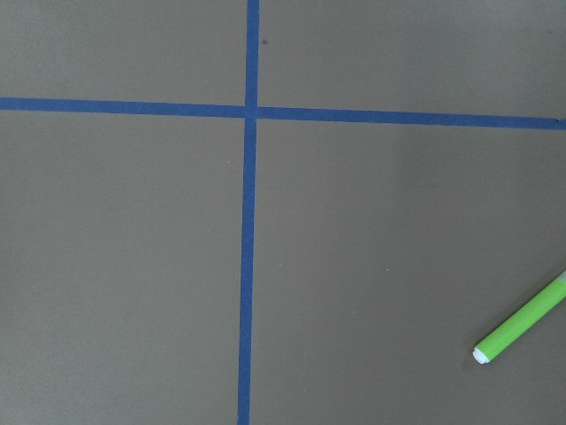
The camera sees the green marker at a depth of 344 mm.
